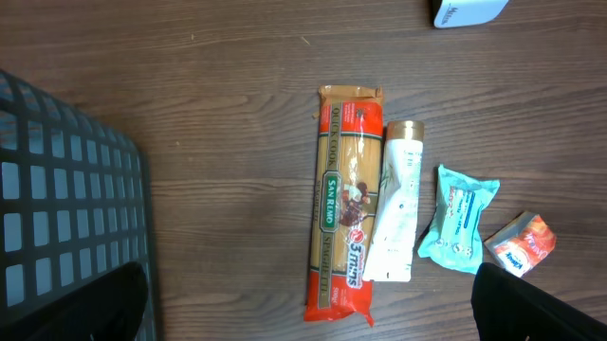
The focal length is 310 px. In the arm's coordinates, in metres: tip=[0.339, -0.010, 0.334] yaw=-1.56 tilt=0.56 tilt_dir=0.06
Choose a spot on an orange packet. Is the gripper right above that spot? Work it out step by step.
Orange packet: at (522, 244)
Where the gripper would land: (311, 220)
Error right in the picture ≈ 0.267 m
Error up in the picture ≈ -0.028 m
Picture right, in the arm's axes = (cos(yaw), sin(yaw)) = (cos(-1.56), sin(-1.56)) = (0.011, -1.000)
Picture up, in the arm's axes = (-sin(yaw), cos(yaw)) = (1.000, 0.011)
Move = error right × picture right + error up × picture up = 0.267 × (0.011, -1.000) + (-0.028) × (1.000, 0.011) = (-0.025, -0.267) m
Goal = tip + move = (0.339, -0.010) + (-0.025, -0.267) = (0.314, -0.277) m
Distance to move = √((-0.025)² + (-0.267)²) = 0.268 m
Lined up (within 0.02 m)? 0.268 ≥ 0.02, so no
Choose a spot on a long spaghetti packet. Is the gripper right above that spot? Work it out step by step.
Long spaghetti packet: at (346, 186)
Where the gripper would land: (311, 220)
Error right in the picture ≈ 0.045 m
Error up in the picture ≈ 0.046 m
Picture right, in the arm's axes = (cos(yaw), sin(yaw)) = (cos(-1.56), sin(-1.56)) = (0.011, -1.000)
Picture up, in the arm's axes = (-sin(yaw), cos(yaw)) = (1.000, 0.011)
Move = error right × picture right + error up × picture up = 0.045 × (0.011, -1.000) + 0.046 × (1.000, 0.011) = (0.046, -0.044) m
Goal = tip + move = (0.339, -0.010) + (0.046, -0.044) = (0.385, -0.054) m
Distance to move = √(0.046² + (-0.044)²) = 0.064 m
Lined up (within 0.02 m)? 0.064 ≥ 0.02, so no
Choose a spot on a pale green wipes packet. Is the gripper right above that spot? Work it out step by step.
Pale green wipes packet: at (451, 244)
Where the gripper would land: (311, 220)
Error right in the picture ≈ 0.182 m
Error up in the picture ≈ -0.029 m
Picture right, in the arm's axes = (cos(yaw), sin(yaw)) = (cos(-1.56), sin(-1.56)) = (0.011, -1.000)
Picture up, in the arm's axes = (-sin(yaw), cos(yaw)) = (1.000, 0.011)
Move = error right × picture right + error up × picture up = 0.182 × (0.011, -1.000) + (-0.029) × (1.000, 0.011) = (-0.027, -0.182) m
Goal = tip + move = (0.339, -0.010) + (-0.027, -0.182) = (0.312, -0.192) m
Distance to move = √((-0.027)² + (-0.182)²) = 0.184 m
Lined up (within 0.02 m)? 0.184 ≥ 0.02, so no
